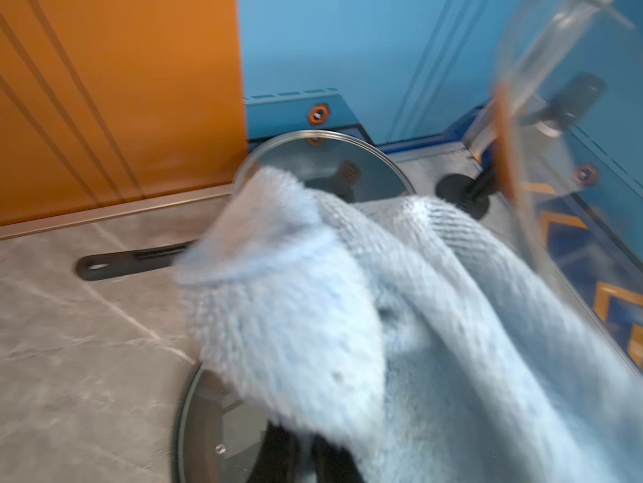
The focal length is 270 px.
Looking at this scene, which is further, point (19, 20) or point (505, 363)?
point (19, 20)

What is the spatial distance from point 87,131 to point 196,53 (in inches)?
7.40

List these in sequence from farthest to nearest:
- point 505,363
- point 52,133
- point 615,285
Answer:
1. point 615,285
2. point 52,133
3. point 505,363

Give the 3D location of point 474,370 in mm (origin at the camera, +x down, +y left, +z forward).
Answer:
(30, -37, 69)

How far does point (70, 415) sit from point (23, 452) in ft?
0.167

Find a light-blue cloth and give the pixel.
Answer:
(345, 313)

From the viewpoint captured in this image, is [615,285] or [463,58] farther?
[615,285]

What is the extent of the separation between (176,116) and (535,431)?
0.475 metres

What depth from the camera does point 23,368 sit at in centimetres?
32.9

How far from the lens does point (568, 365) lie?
0.075 m

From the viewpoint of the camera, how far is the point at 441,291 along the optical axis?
72 millimetres

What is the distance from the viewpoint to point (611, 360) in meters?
0.074

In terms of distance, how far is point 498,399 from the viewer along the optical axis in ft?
0.220

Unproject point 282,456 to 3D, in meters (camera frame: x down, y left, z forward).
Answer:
(0.045, 0.009, 0.060)

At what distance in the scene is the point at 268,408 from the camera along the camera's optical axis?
0.063 m

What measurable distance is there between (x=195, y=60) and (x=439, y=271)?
1.326 feet

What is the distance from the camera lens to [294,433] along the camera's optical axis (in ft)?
0.210

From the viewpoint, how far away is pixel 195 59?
341 mm
